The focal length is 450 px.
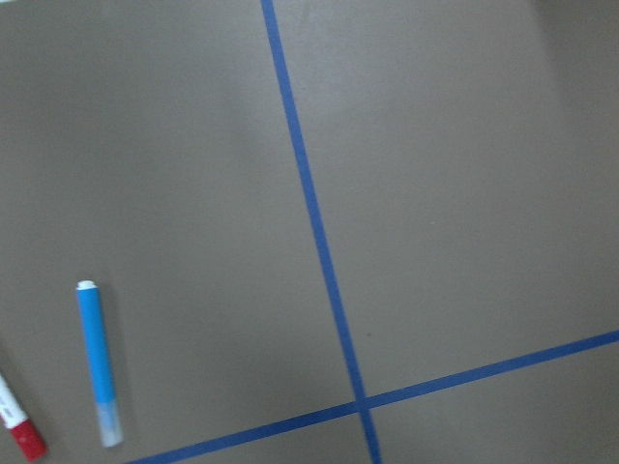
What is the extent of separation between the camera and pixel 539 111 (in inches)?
16.63

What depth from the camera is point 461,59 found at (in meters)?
0.423

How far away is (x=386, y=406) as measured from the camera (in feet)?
1.309

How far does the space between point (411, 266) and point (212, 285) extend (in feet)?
0.597

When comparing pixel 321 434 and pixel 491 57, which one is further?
pixel 491 57

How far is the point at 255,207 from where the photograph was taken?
407mm

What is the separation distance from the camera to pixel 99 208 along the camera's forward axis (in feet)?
1.317

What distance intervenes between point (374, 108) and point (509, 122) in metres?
0.128

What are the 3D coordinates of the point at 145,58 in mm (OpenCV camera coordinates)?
(-151, -159, 411)

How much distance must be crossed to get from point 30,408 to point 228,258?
8.54 inches

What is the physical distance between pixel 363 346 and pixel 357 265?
0.073 meters

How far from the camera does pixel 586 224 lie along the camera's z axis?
0.417m

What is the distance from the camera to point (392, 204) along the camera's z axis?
41.2cm

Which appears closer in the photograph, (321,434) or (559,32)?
(321,434)

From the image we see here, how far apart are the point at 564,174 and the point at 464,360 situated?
19.8 centimetres

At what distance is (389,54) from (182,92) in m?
0.196

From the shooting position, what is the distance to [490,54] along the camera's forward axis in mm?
424

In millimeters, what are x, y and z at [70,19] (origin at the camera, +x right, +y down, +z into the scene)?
(-220, -194, 408)

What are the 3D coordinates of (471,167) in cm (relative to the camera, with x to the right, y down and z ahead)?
(15.1, -5.9, 41.7)

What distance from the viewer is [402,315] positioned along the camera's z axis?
1.333 ft
